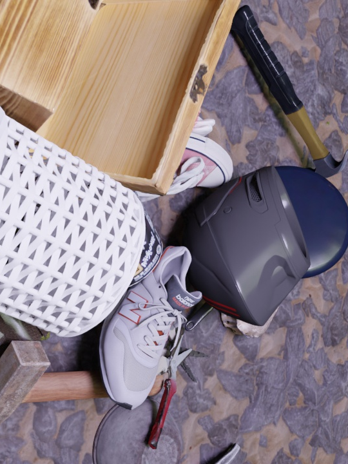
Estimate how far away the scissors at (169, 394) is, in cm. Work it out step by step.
Edges: (183, 327), (149, 446)
Real size across the line of sight ≈ 18.0 cm
Apparent size = √((183 - 149)² + (446 - 327)²) = 124 px
Focal length ≈ 590 px
Depth = focal length · real size / apparent size = 590 · 18.0 / 124 = 85.6 cm
